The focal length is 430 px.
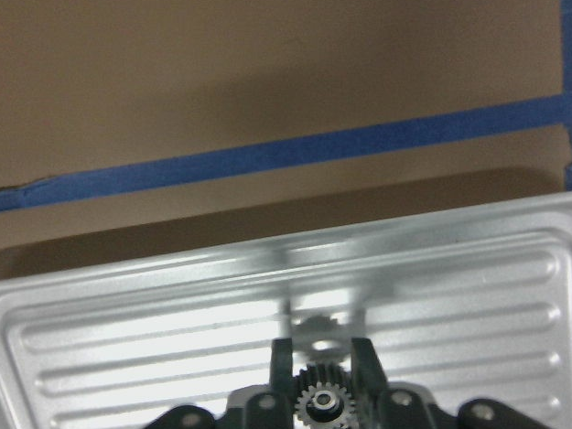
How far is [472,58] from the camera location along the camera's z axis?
143mm

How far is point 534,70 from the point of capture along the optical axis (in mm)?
143

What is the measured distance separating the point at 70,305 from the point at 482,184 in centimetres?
16.1

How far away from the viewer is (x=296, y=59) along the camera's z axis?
5.72 inches

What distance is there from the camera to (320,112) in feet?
0.489

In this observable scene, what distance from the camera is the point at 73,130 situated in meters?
0.154

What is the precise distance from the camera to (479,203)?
0.153 meters

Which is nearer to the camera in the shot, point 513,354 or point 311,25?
point 311,25

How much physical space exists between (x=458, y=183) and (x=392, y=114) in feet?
0.113

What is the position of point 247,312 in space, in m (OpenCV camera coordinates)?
(-0.015, 0.038, 0.164)

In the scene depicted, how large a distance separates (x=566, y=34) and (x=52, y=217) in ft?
0.634

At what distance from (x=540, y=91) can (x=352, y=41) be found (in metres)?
0.066

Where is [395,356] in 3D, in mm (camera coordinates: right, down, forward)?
(43, 56, 166)

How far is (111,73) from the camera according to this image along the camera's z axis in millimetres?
149

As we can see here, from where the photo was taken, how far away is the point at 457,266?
157 millimetres

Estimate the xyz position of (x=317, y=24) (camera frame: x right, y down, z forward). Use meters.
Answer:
(0.010, -0.064, 0.142)

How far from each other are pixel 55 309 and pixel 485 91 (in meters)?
0.178

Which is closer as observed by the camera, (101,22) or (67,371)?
(101,22)

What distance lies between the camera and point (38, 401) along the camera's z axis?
0.176 m

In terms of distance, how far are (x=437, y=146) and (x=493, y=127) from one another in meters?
0.020
